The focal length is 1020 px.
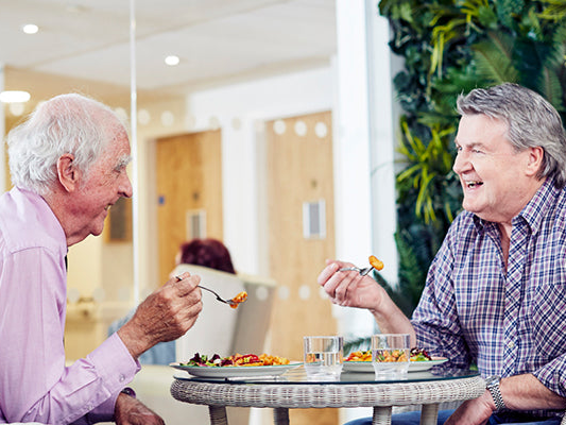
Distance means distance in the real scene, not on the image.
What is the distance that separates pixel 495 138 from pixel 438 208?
75.6 inches

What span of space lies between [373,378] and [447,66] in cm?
251

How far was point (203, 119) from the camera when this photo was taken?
4720 mm

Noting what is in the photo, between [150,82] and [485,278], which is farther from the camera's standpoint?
[150,82]

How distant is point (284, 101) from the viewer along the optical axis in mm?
4788

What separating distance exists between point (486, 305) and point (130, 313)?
2338mm

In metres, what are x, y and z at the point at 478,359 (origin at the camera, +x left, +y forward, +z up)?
(-0.48, 2.53, -0.36)

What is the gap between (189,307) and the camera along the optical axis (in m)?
1.95

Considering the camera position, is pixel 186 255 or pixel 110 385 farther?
pixel 186 255

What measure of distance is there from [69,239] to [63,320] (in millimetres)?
214

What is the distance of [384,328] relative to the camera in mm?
2478

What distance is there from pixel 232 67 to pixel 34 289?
3.03 m

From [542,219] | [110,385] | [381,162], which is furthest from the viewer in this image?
[381,162]

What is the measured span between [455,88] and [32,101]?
6.18ft

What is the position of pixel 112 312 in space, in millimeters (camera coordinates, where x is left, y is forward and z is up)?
(785, 4627, -461)

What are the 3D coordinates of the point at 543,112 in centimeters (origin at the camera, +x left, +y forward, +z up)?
(-60, 237, 23)

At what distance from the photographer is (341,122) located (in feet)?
15.2

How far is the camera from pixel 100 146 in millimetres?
2055

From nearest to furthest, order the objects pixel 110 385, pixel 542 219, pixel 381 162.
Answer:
1. pixel 110 385
2. pixel 542 219
3. pixel 381 162

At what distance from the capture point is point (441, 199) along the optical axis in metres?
4.25

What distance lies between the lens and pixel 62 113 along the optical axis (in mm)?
2050

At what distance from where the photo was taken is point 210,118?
472cm

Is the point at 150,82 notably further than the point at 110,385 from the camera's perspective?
Yes
